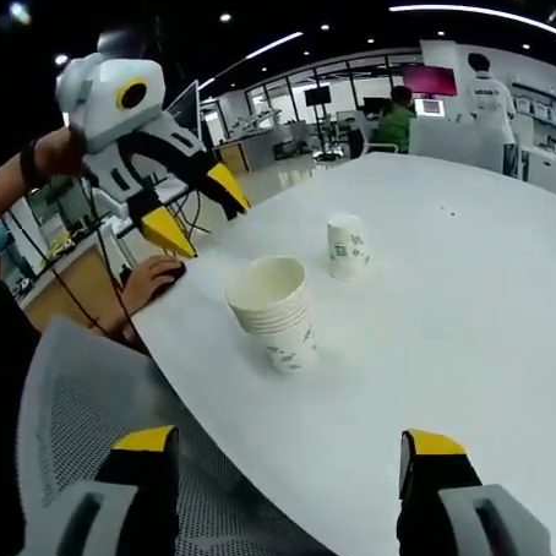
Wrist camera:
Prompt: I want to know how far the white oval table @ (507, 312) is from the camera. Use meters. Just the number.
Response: 0.252

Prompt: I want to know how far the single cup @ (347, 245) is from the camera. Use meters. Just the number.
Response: 0.337

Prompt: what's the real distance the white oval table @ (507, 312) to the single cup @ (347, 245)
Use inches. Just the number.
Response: 9.8

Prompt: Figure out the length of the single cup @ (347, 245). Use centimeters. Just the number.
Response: 9.8

